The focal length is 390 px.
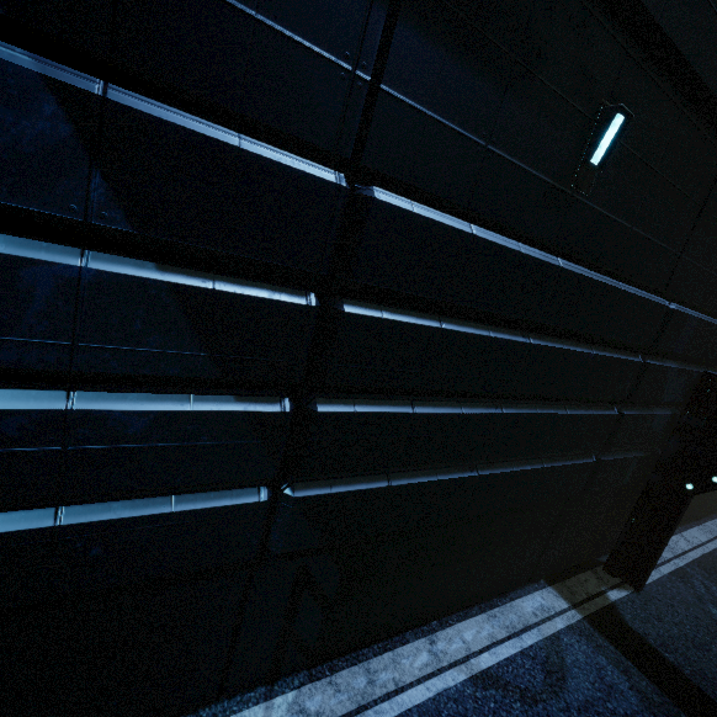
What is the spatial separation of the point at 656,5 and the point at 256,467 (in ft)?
19.2

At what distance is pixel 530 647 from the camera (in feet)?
22.0

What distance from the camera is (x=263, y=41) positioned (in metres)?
2.51

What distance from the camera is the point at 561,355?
522 centimetres

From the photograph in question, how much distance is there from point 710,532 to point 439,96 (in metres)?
15.7

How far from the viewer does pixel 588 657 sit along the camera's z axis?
6.84 meters

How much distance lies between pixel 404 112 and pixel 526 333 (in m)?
2.93

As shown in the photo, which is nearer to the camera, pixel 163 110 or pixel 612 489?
pixel 163 110

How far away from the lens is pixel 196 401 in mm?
3048

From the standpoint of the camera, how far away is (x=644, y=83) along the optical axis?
14.5 feet

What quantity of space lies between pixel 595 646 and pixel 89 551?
8216mm

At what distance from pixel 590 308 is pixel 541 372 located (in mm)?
1071

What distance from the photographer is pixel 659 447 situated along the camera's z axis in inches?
336

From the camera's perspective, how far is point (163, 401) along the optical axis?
9.58 feet

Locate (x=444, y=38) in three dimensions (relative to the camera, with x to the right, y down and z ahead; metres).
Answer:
(0.69, -2.58, 3.09)

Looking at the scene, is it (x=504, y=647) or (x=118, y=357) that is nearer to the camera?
(x=118, y=357)

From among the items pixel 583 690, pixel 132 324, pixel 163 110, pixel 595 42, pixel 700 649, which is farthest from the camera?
pixel 700 649

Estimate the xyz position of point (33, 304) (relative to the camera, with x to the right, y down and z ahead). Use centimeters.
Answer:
(-190, -32, 228)

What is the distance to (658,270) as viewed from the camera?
6.09m

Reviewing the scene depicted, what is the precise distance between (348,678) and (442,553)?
204 centimetres

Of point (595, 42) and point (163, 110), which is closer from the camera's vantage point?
point (163, 110)

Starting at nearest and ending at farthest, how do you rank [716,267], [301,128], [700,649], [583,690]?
[301,128]
[583,690]
[716,267]
[700,649]

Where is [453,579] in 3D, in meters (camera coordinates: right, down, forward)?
(1.53, 3.53, 6.46)
